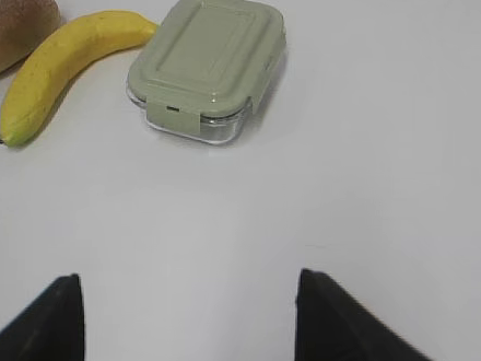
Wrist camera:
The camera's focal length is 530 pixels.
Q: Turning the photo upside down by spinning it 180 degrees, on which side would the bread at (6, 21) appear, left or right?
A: Right.
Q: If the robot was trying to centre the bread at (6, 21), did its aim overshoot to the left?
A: No.
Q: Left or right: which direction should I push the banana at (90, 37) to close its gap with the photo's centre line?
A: Right.
